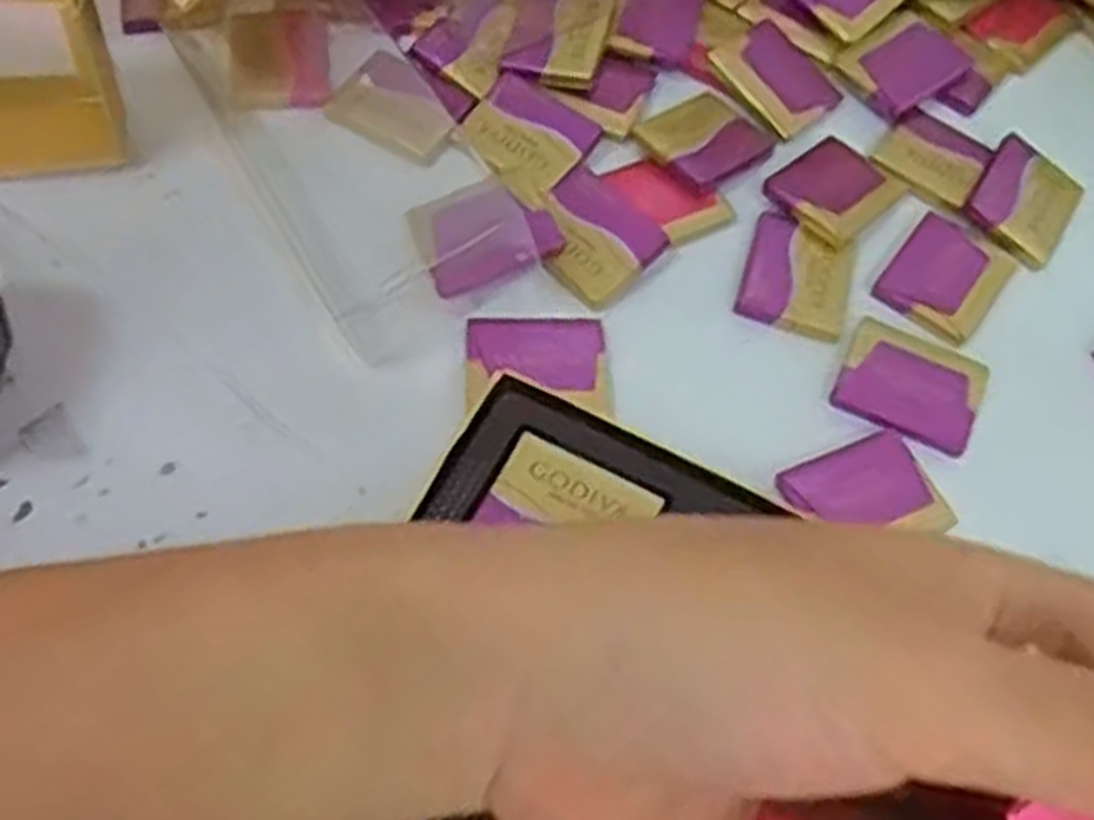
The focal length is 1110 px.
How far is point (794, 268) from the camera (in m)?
0.335
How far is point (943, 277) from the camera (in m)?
0.341
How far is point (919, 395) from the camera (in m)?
0.319
